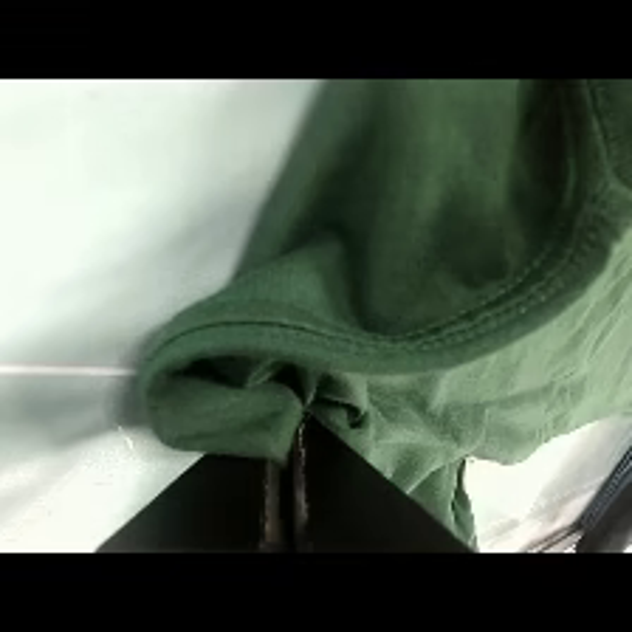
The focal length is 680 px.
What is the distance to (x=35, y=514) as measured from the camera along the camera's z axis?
0.436 feet

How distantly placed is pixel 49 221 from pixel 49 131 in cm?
1.3

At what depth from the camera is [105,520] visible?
0.483 feet

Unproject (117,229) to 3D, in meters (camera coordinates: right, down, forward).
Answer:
(-0.027, -0.015, 0.104)

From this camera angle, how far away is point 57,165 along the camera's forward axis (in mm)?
93

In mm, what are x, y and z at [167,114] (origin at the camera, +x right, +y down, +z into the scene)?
(-18, -31, 98)

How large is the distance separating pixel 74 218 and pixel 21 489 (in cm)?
5.7

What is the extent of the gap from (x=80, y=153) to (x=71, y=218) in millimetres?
10

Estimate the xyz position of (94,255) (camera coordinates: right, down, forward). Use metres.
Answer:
(-0.031, -0.011, 0.105)

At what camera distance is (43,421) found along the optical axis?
0.392 feet

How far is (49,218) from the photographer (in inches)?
3.81

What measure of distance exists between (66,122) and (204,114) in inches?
0.82

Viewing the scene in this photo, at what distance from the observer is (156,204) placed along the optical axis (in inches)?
4.16

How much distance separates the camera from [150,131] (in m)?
0.098

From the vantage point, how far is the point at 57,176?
0.094 metres

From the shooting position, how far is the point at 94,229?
102 millimetres

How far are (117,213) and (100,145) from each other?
0.037 ft
